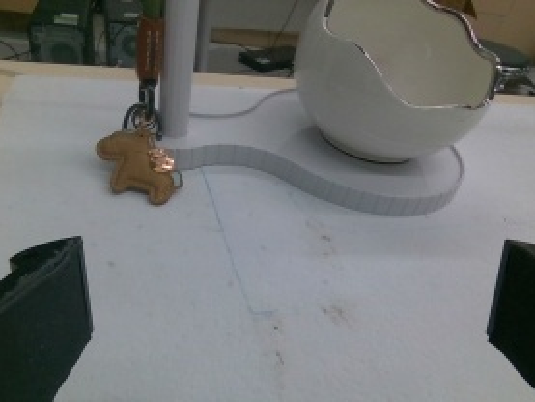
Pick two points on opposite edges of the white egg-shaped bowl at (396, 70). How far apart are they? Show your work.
Actual size ≈ 13.1 cm
Edge pixels: (296, 81), (495, 81)
Apparent size = 495 − 296 = 199 px
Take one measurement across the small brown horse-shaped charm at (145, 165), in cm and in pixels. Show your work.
Actual size ≈ 3.8 cm
Edge pixels: (110, 180), (167, 156)
Apparent size = √((167 − 110)² + (180 − 156)²) = 62 px
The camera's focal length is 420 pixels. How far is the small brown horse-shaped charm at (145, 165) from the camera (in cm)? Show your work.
Depth = focal length × actual size ÷ apparent size = 420 × 3.8 ÷ 62 = 25.7 cm
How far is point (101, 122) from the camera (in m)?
0.306
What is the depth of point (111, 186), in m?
0.245
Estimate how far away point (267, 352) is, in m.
0.183
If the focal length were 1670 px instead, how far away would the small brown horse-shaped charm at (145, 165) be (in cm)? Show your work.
Depth = focal length × actual size ÷ apparent size = 1670 × 3.8 ÷ 62 = 102.4 cm
